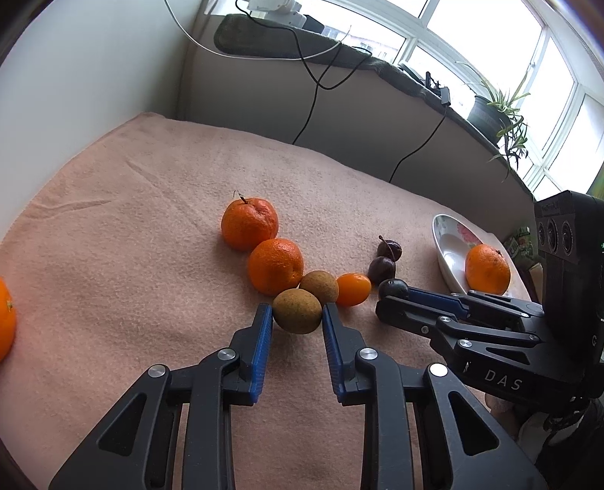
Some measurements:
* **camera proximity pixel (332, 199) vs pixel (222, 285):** pixel (222, 285)
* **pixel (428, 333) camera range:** 11.4 cm
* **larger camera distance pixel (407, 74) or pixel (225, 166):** pixel (407, 74)
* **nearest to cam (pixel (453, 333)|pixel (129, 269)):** pixel (453, 333)
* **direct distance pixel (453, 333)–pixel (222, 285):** 13.8 cm
